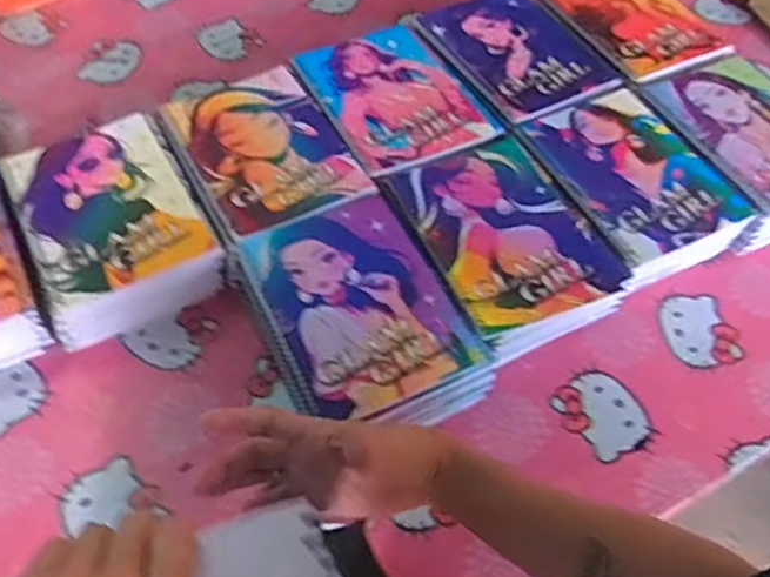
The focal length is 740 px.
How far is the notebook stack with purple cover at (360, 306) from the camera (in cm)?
67.1
